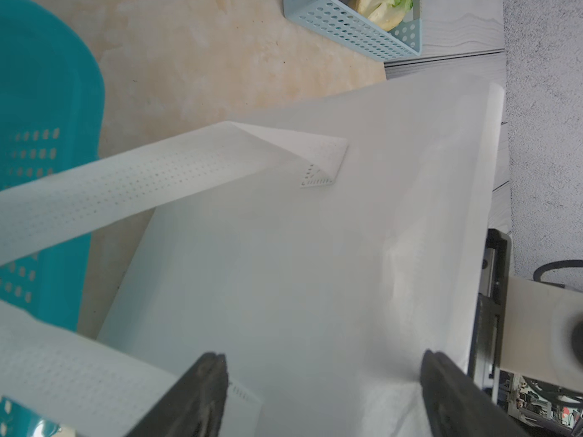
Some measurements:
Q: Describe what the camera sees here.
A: A large, pale item with white fabric-like straps fills the middle of the view, with two dark gripper fingers at the bottom edge. Plastic containers with holes in them sit on a tan surface, and there is a speckled grey area along the right side.
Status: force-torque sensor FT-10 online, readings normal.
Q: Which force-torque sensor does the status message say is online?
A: The status message says sensor FT-10 is online.
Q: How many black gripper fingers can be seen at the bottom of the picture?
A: Two
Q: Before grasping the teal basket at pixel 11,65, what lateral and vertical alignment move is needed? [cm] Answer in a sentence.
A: The alignment correction needed for the teal basket at pixel 11,65 in the tool frame is 15.6 centimeters to the left and 8.1 centimeters up.
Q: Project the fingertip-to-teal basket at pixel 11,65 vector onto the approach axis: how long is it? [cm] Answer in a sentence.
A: Along the gripper's pointing direction, the teal basket at pixel 11,65 lies ahead of the fingertips by 9.6 centimeters.
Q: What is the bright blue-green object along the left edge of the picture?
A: A plastic basket with holes
